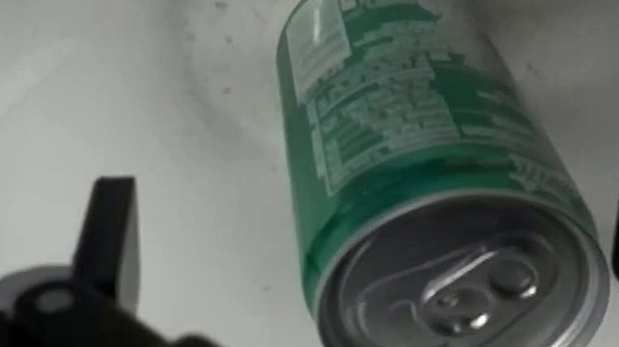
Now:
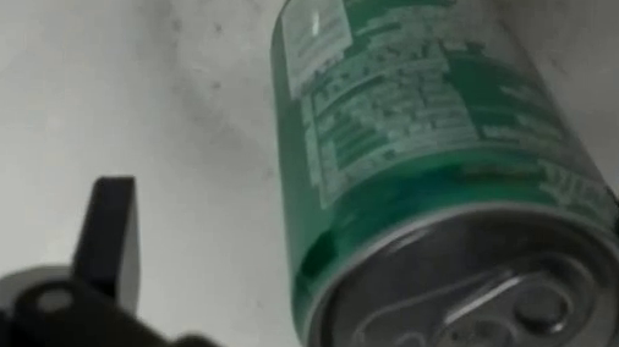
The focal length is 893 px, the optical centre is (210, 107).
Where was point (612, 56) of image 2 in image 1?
[580, 61]
